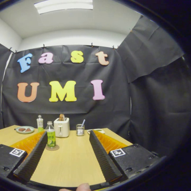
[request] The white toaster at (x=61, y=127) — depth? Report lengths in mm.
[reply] 603mm.
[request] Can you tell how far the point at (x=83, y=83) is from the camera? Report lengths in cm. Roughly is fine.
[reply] Around 107cm.
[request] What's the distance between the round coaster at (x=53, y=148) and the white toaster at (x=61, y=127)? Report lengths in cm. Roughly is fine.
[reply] Looks like 24cm.
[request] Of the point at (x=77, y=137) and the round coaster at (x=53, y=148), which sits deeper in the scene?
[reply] Farther: the point at (x=77, y=137)
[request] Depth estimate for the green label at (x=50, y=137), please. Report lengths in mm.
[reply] Roughly 409mm from the viewpoint.
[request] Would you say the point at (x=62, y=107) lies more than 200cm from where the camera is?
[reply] No
